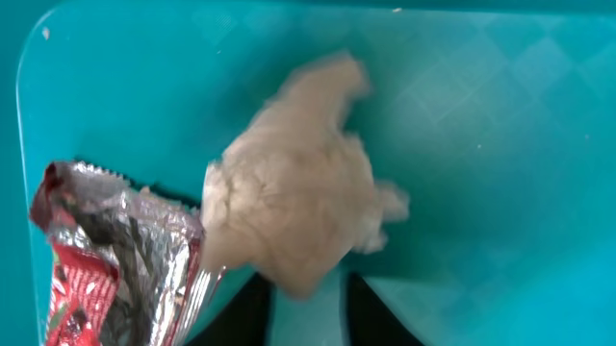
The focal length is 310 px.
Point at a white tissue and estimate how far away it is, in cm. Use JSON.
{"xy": [298, 207], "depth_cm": 8.8}
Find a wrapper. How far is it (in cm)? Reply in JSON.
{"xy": [133, 288], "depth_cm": 10.2}
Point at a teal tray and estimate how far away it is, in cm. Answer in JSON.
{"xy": [484, 121], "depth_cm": 9.3}
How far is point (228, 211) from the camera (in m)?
0.09
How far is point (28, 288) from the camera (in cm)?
12.5
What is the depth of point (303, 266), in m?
0.09
